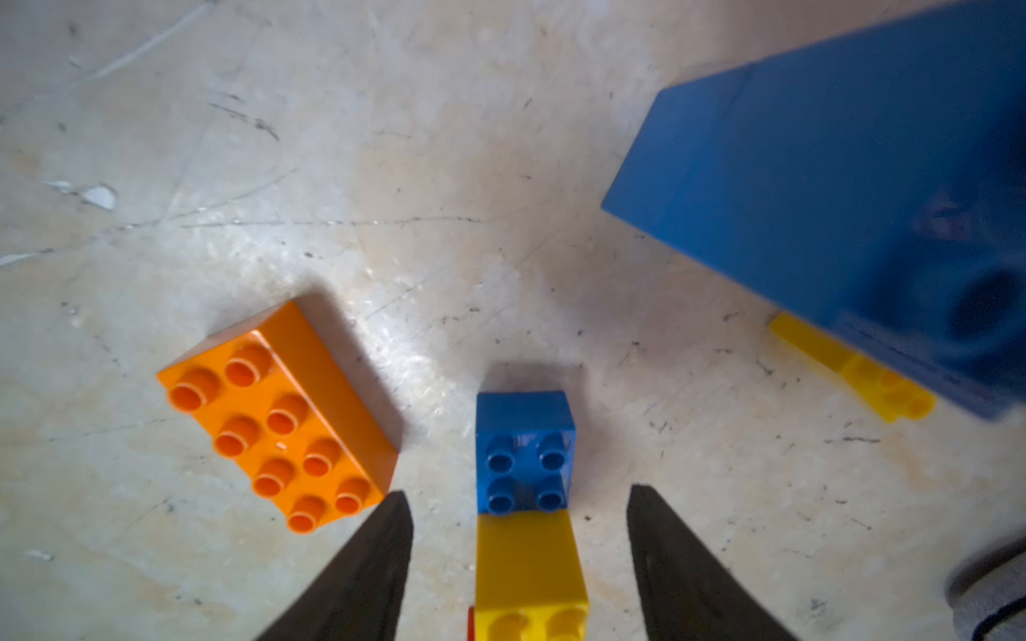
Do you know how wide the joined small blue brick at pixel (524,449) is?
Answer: Around 3.1 centimeters across.
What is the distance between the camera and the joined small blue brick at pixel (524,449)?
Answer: Approximately 11.4 centimeters.
